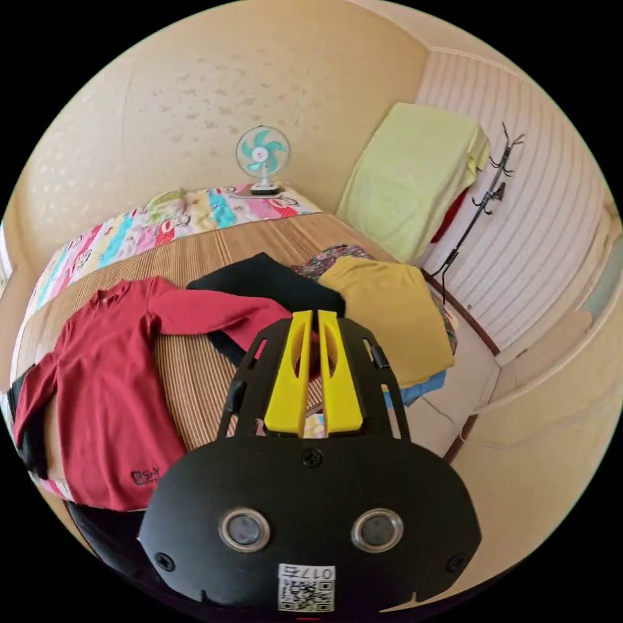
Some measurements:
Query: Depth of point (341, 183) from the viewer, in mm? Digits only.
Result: 1830
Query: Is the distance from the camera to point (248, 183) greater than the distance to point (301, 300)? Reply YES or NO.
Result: YES
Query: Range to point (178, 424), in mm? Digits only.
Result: 318
